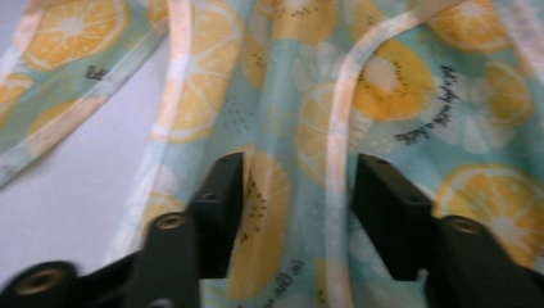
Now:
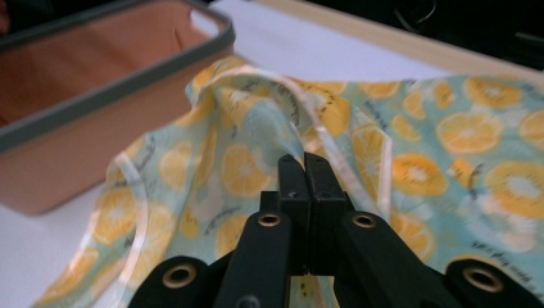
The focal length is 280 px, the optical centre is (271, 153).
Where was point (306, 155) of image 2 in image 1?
moved
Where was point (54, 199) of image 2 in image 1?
out of view
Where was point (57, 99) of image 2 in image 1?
out of view
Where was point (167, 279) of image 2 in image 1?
on the gripper
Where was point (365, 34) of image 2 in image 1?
out of view
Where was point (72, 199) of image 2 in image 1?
out of view
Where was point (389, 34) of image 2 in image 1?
out of view
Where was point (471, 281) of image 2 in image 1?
on the gripper
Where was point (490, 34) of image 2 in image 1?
out of view
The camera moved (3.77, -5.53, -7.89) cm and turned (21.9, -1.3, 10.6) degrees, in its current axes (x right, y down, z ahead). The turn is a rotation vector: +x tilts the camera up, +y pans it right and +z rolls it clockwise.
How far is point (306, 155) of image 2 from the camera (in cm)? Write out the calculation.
In image 1: it moved, so can't triangulate
Depth ~ 10.6 cm
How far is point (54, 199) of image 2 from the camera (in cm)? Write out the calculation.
In image 1: out of view, so can't triangulate
Depth ~ 24.8 cm
